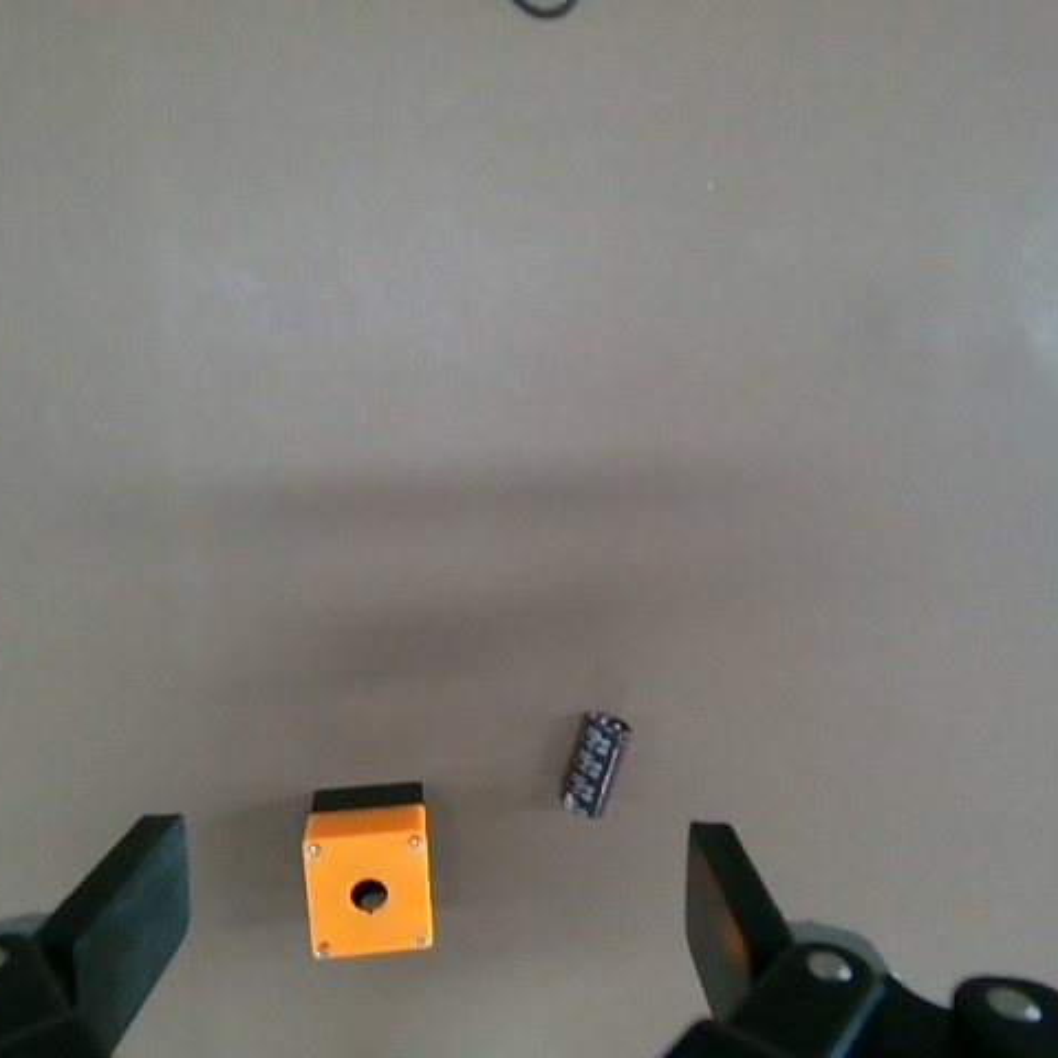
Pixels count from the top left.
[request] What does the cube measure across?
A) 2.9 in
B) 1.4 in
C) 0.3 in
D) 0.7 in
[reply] A
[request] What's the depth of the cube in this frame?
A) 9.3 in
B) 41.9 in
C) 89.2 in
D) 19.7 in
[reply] D
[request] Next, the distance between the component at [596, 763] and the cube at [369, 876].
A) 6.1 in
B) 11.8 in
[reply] A
